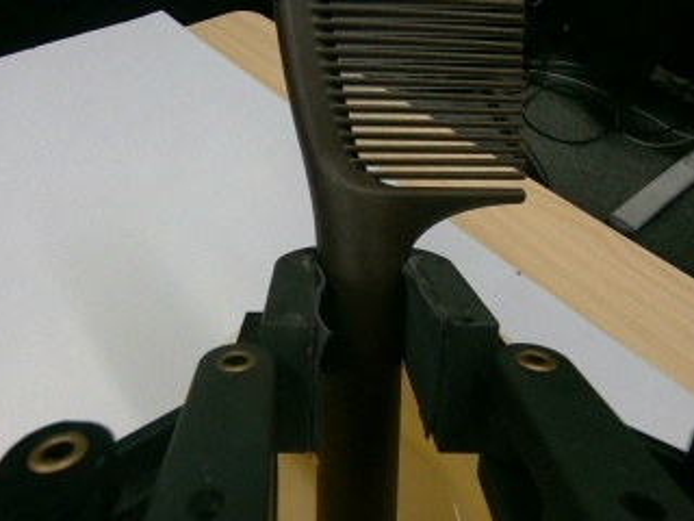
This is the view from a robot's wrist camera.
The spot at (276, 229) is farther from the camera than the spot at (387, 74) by 19.3 cm.
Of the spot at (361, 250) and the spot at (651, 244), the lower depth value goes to the spot at (361, 250).
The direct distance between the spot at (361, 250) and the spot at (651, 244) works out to 133.4 cm.
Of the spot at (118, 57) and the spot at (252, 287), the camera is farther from the spot at (118, 57).
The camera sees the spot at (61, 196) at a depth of 27.6 cm.
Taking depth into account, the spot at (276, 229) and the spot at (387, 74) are 19.9 cm apart.
